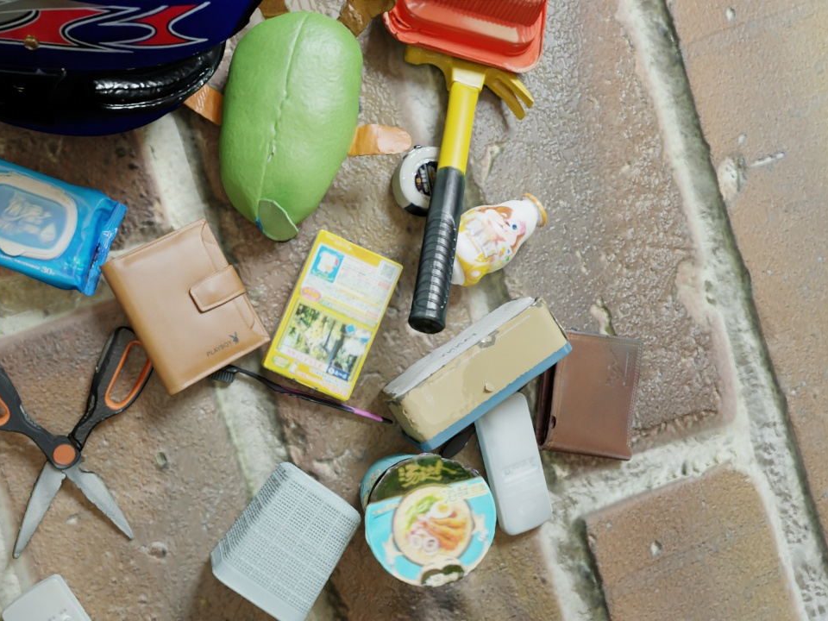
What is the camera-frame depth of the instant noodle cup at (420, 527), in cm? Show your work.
Edges: (364, 519), (496, 519)
Physical size across the view ≈ 11.8 cm
Size in the image = 496 - 364 = 132 px
Focal length ≈ 790 px
Depth = focal length · physical size / size in the image = 790 · 11.8 / 132 = 70.6 cm
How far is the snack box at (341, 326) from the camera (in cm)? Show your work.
Edges: (362, 247), (304, 385)
Physical size across the view ≈ 14.1 cm
Size in the image = √((362 - 304)² + (385 - 247)²) = 150 px
Depth = focal length · physical size / size in the image = 790 · 14.1 / 150 = 74.3 cm
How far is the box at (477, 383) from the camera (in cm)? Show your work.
Edges: (399, 425), (552, 315)
Physical size across the view ≈ 17.5 cm
Size in the image = √((552 - 399)² + (425 - 315)²) = 188 px
Depth = focal length · physical size / size in the image = 790 · 17.5 / 188 = 73.5 cm
